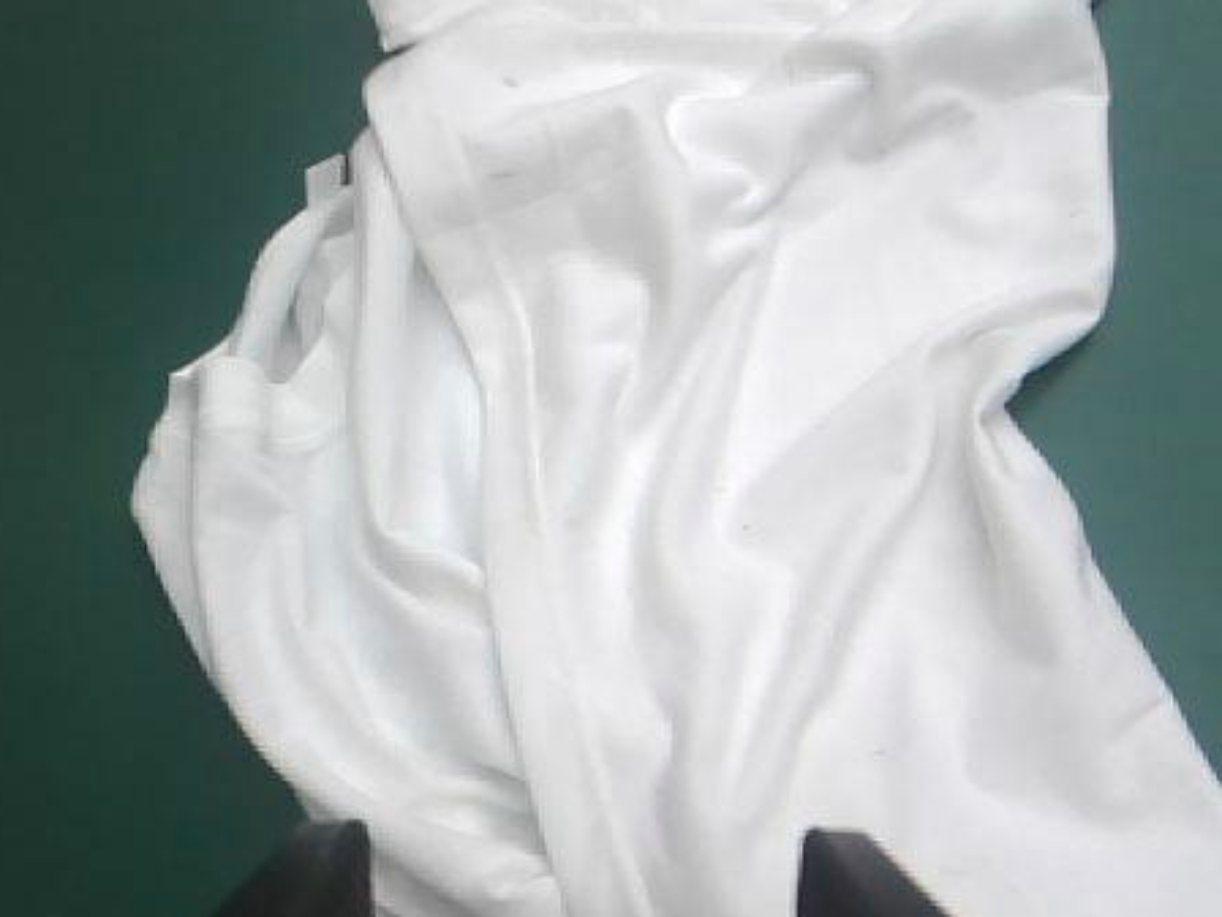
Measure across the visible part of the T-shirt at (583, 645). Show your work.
Physical size ≈ 24.5 cm
Opposite edges: (242, 724), (1082, 530)
Size in the image = sqrt((1082 - 242)^2 + (724 - 530)^2) = 862 px
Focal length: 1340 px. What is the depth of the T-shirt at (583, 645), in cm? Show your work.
Distance = focal length * physical size / size in the image = 1340 * 24.5 / 862 = 38.1 cm
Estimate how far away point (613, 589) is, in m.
0.399
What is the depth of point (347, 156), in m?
0.459
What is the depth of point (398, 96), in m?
0.422
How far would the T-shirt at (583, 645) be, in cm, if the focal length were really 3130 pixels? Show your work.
Distance = focal length * physical size / size in the image = 3130 * 24.5 / 862 = 89.0 cm
